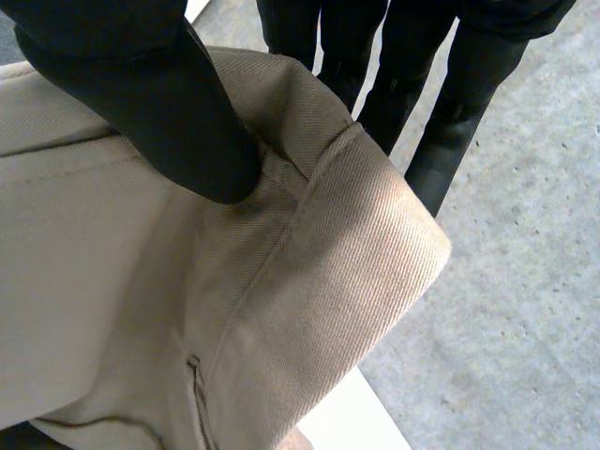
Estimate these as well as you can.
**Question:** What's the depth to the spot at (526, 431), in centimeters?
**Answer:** 60.1 cm

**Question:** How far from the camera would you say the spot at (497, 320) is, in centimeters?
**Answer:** 61.5 cm

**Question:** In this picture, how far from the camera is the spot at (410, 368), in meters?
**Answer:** 0.683 m

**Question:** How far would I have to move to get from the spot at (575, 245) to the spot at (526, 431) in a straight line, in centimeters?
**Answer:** 31.6 cm

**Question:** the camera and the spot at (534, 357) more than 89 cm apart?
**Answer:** nope

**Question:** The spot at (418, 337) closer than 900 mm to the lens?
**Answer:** yep

